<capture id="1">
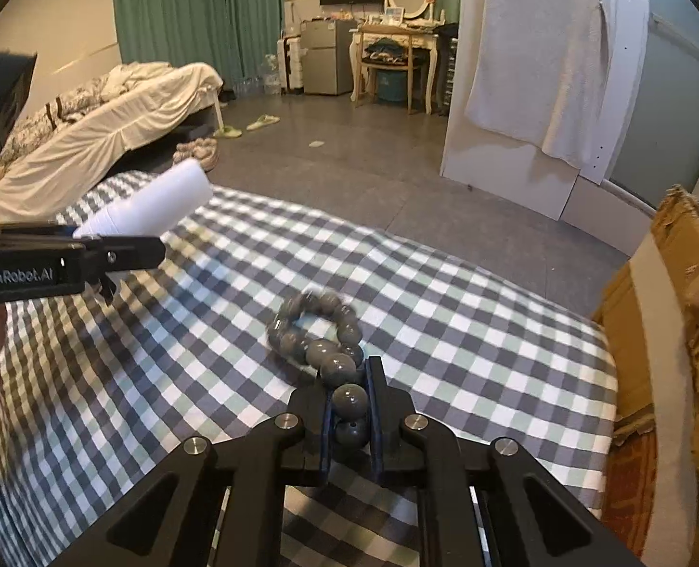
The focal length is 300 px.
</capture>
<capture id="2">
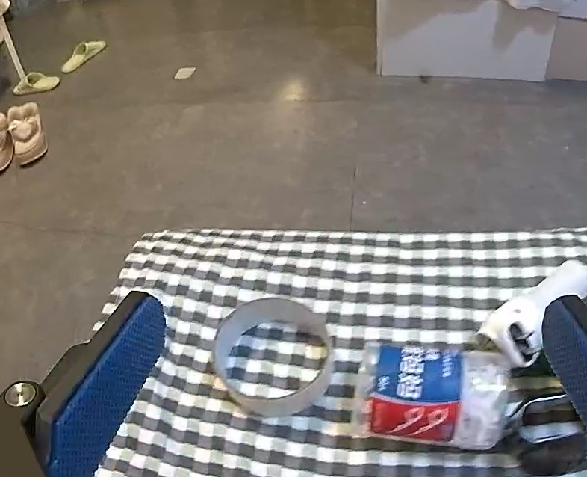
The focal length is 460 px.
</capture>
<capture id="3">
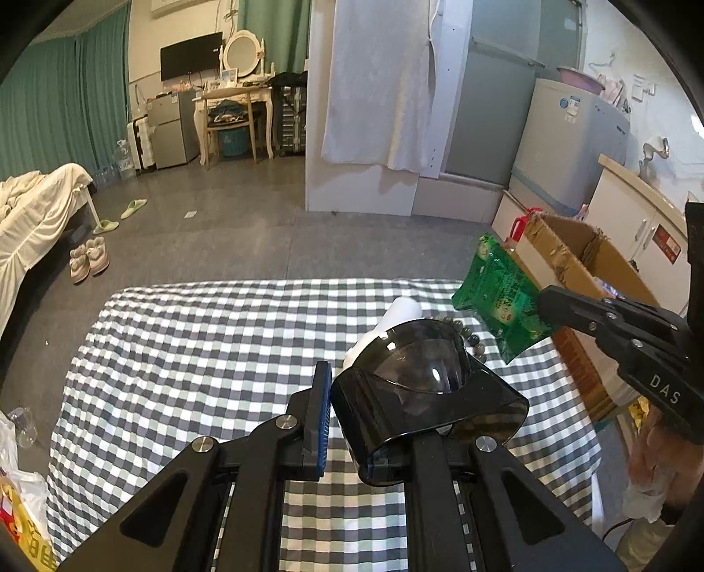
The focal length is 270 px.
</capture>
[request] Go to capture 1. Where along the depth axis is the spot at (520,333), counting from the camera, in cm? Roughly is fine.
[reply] 14
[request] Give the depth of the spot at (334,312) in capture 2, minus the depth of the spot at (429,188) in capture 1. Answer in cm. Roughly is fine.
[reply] -88
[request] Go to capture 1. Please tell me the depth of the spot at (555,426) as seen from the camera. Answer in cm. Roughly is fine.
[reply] 10
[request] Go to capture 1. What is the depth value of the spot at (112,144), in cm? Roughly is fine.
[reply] 118
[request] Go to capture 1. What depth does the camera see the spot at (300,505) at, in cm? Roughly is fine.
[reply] 9
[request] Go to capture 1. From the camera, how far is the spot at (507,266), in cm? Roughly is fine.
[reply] 91
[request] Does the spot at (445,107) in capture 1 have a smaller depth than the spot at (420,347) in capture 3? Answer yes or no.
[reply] No.
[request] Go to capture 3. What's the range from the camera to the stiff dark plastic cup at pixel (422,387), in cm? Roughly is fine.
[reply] 9
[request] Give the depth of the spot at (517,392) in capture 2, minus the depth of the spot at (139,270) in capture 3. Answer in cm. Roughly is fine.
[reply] -79
